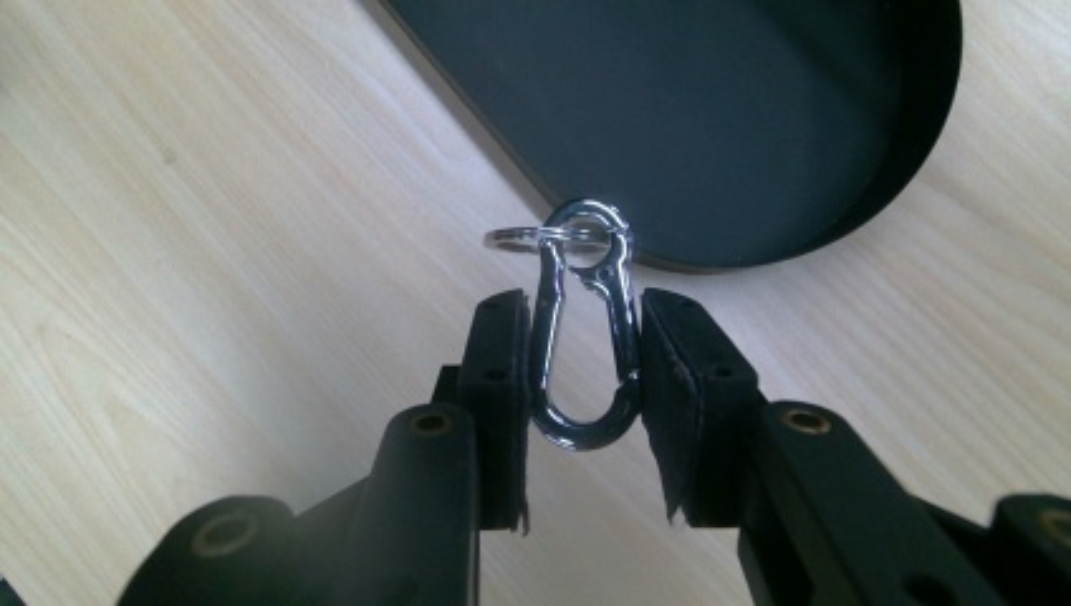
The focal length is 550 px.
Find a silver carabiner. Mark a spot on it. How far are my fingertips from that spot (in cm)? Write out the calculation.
Where the fingertips would meet: at (578, 334), depth: about 11.2 cm
Silver carabiner: at (577, 435), depth: about 9.8 cm
Forward = object depth - fingertip depth = 9.8 - 11.2 = -1.4 cm
Right of the fingertips: about -0.1 cm
Down from the fingertips: about 1.7 cm
Total distance = sqrt(forward^2 + right^2 + down^2) = sqrt((-1.4)^2 + (-0.1)^2 + 1.7^2) = 2.2 cm
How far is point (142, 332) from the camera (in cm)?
21.1
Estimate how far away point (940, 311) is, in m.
0.205
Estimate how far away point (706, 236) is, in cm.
20.7
